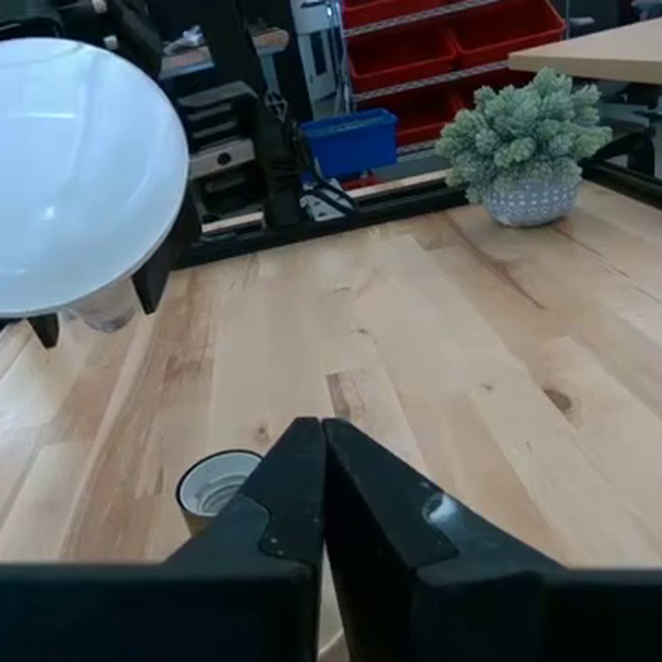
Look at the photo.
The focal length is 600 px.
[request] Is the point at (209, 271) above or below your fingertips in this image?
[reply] Above.
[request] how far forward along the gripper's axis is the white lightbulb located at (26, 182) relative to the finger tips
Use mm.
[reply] 77 mm.
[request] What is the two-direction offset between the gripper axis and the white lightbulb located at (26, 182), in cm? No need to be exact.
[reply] 8 cm left, 4 cm up.
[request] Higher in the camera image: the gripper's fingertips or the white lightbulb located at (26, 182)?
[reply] The white lightbulb located at (26, 182).
